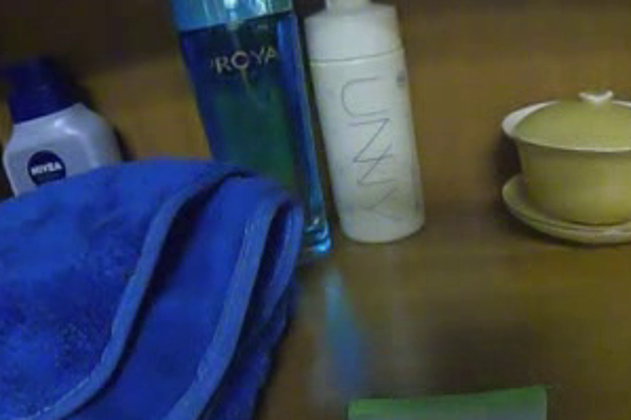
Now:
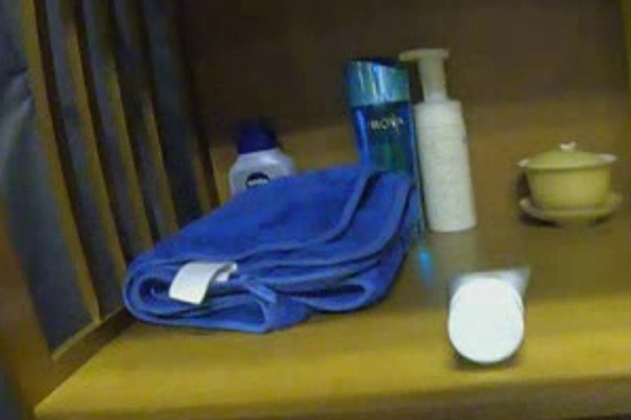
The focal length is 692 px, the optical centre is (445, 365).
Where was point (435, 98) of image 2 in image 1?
[347, 3]
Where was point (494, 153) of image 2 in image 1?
[455, 97]
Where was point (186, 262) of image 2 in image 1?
out of view
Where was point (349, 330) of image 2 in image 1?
out of view
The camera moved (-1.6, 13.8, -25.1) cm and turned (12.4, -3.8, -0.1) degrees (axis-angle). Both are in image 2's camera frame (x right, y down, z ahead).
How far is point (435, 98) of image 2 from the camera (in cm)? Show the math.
In image 1: (347, 3)
Lens distortion: too large to triangulate
Estimated depth ≈ 54.6 cm
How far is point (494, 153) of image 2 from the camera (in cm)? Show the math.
In image 1: (455, 97)
Lens distortion: too large to triangulate
Estimated depth ≈ 59.8 cm
